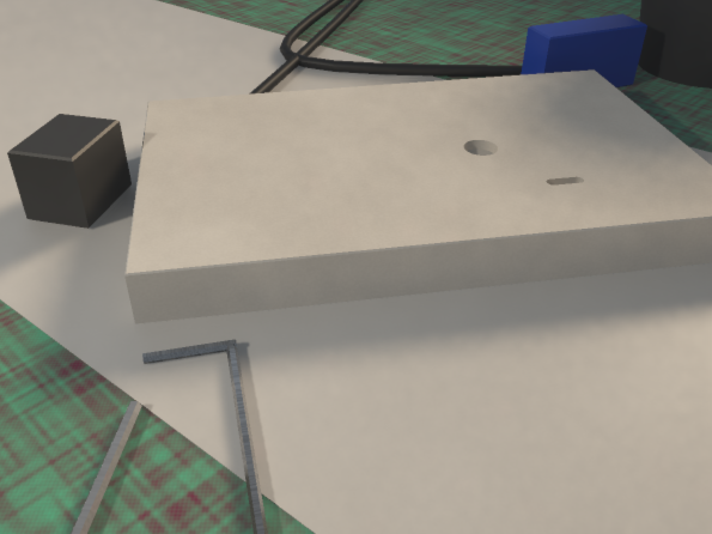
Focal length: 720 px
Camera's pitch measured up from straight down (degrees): 53°
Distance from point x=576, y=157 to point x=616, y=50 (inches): 4.6 inches
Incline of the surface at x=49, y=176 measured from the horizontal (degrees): 90°
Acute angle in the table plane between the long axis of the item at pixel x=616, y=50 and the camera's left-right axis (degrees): 21°
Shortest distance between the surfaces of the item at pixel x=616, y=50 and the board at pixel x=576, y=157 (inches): 0.4 inches
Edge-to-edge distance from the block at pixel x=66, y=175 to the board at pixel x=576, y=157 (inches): 0.3 inches
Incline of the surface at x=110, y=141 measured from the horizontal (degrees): 90°
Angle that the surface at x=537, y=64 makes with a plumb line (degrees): 0°
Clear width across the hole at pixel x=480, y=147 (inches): 0.5 inches
